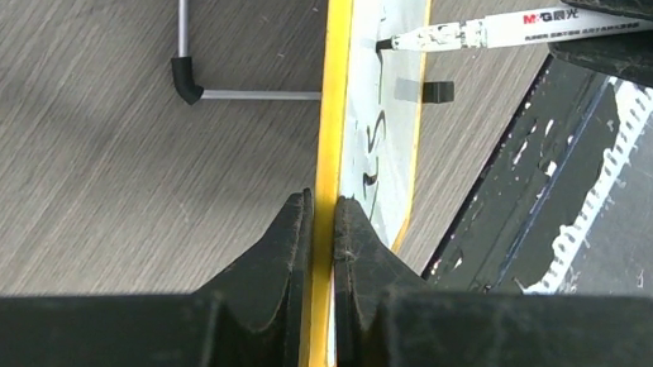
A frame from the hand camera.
To reach the marker at pixel (551, 24), the hand has to go right.
Depth-wise, along the approach, the marker at pixel (551, 24) lies in front of the fingers by 4.5 cm.
